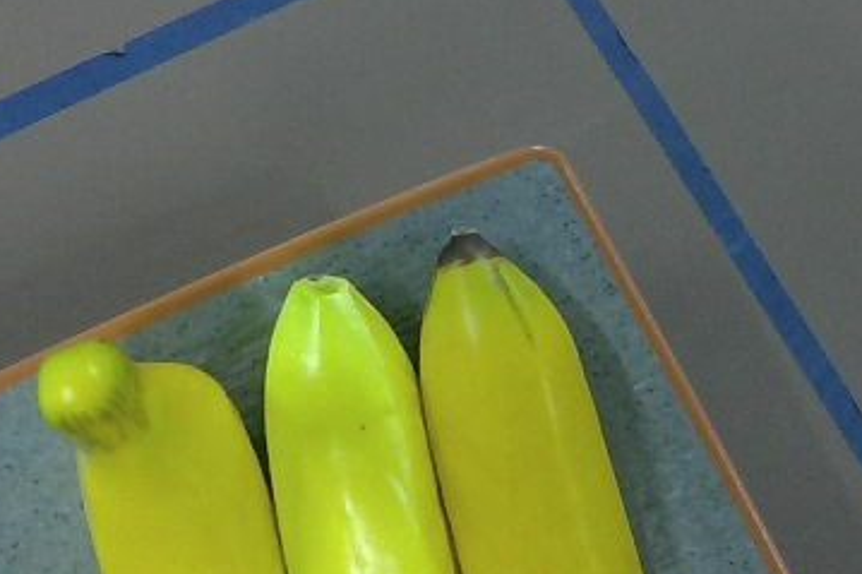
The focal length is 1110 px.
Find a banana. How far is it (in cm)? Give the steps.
Position in the image: (176, 503)
Edges: (100, 570), (273, 529)
Apparent size = sqrt((273 - 100)^2 + (570 - 529)^2) = 178 px
Actual size: about 3.3 cm
Distance from the camera = focal length * actual size / apparent size = 1110 * 3.3 / 178 = 20.6 cm
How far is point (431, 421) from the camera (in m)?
0.243
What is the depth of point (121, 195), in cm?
31.1
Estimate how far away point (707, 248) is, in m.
0.351
